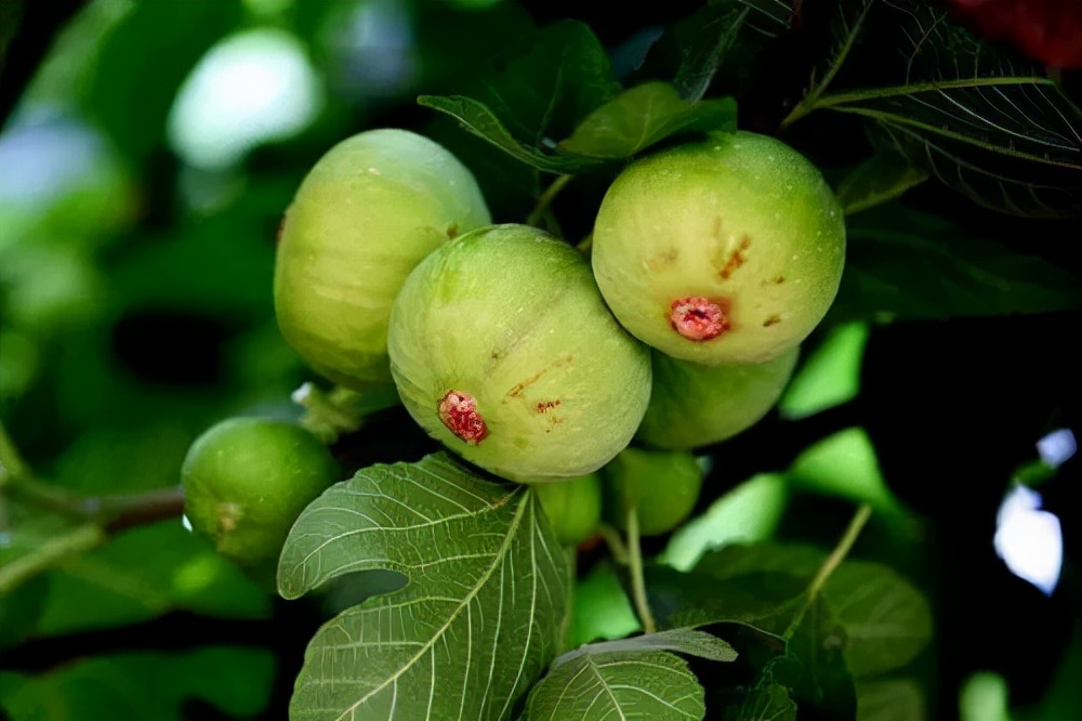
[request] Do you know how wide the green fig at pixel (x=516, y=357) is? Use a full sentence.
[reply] The green fig at pixel (x=516, y=357) measures 4.8 cm across.
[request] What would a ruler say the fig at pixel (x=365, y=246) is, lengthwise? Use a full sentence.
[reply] The span of the fig at pixel (x=365, y=246) along its longest direction is 4.9 cm.
